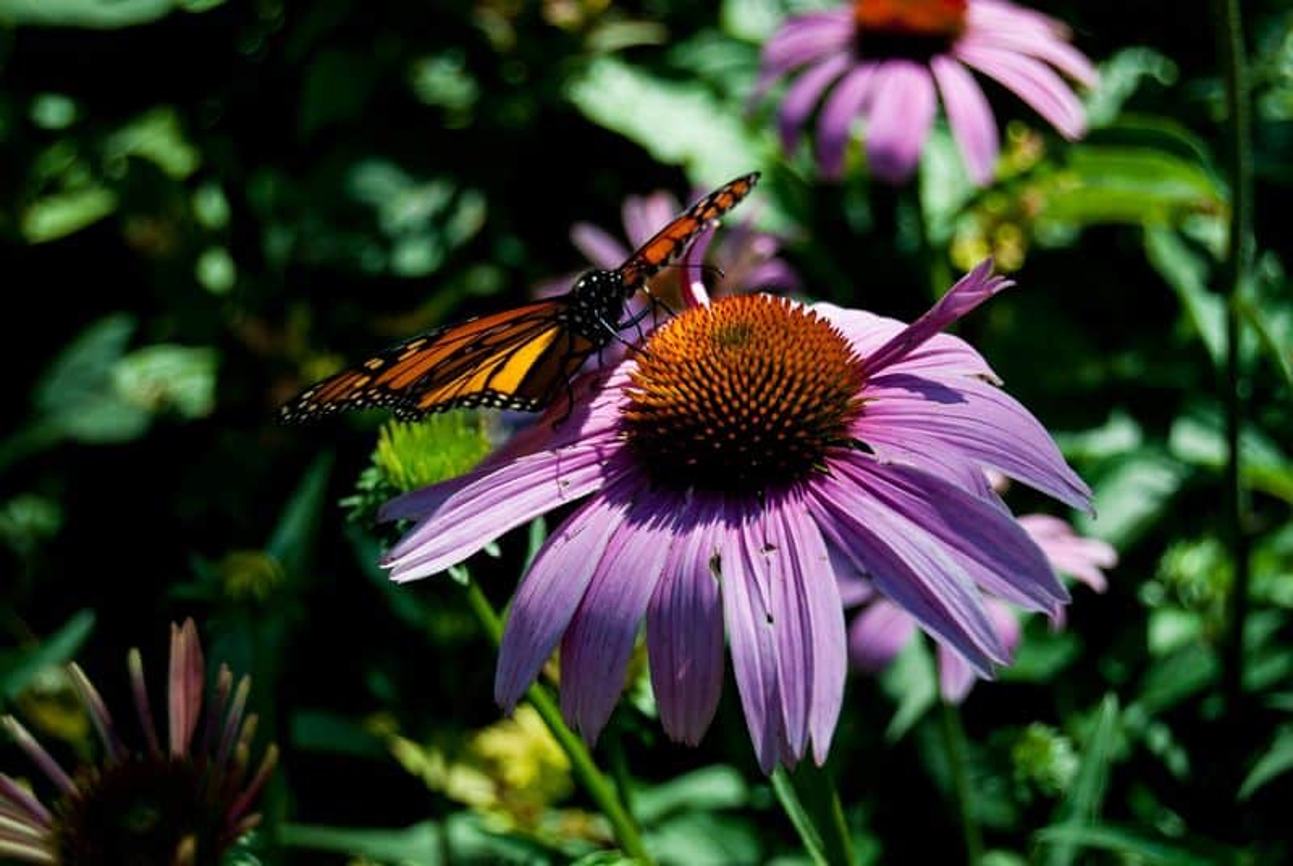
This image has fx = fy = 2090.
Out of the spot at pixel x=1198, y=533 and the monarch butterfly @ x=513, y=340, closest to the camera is the monarch butterfly @ x=513, y=340.
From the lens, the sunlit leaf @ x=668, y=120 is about 19.1 in away.
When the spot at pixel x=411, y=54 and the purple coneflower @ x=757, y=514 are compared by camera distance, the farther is the spot at pixel x=411, y=54.
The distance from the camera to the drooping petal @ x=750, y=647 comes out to 10.3 in.
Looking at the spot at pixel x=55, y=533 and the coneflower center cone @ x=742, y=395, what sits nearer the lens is the coneflower center cone @ x=742, y=395.
